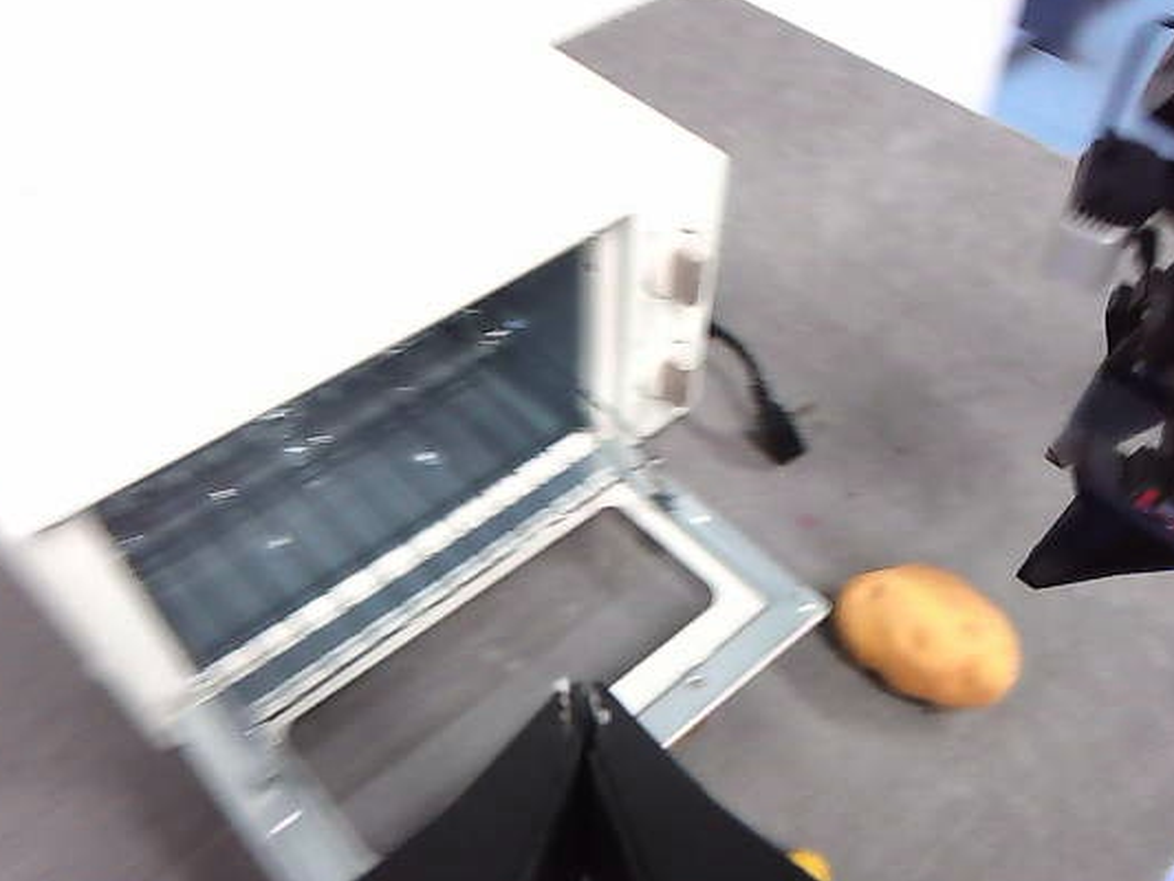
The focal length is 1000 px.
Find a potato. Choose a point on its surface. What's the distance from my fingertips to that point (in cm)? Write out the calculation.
Where the fingertips would meet: at (590, 754), depth ≈ 12.3 cm
Potato: at (915, 624), depth ≈ 50.3 cm
Ahead = object depth - fingertip depth = 50.3 - 12.3 = 38.0 cm
Right of the fingertips ≈ 16.6 cm
Down from the fingertips ≈ 2.6 cm
Straight-line distance = √(ahead² + right² + down²) = √(38.0² + 16.6² + 2.6²) = 41.5 cm
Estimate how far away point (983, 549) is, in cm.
59.7
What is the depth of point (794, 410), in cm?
66.6
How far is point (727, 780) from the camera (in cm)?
51.0
